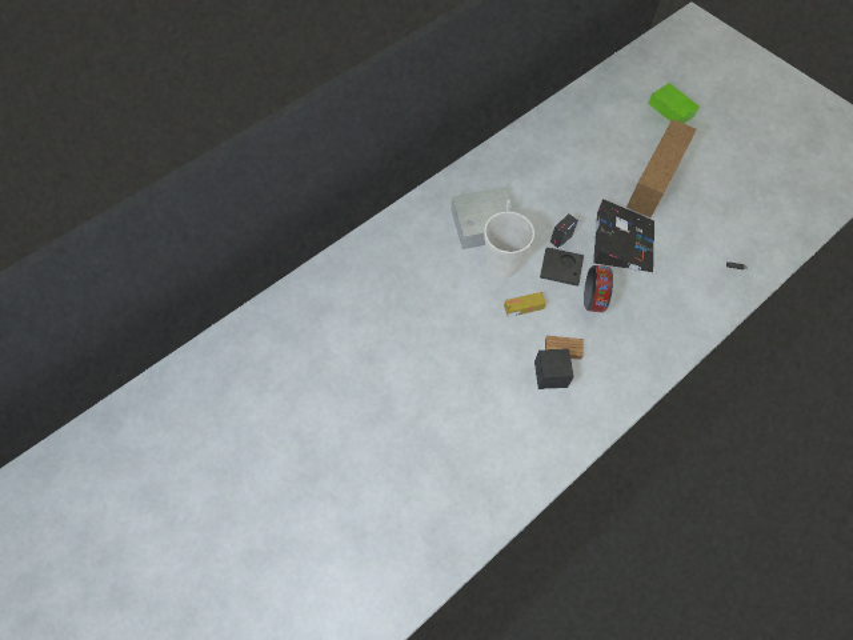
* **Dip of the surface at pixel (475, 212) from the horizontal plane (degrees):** 0 deg
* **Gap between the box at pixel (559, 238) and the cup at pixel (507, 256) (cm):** 7.1 centimeters
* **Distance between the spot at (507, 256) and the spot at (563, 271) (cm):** 14.9 centimeters
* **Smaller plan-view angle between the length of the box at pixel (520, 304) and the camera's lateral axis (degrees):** 14 deg
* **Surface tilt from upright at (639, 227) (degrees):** 69 deg
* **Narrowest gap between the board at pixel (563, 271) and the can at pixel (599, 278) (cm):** 1.1 centimeters
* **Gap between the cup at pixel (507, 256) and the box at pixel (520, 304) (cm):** 5.3 centimeters
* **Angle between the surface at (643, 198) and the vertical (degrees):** 0 deg
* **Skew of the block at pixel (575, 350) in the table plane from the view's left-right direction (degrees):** 6 deg
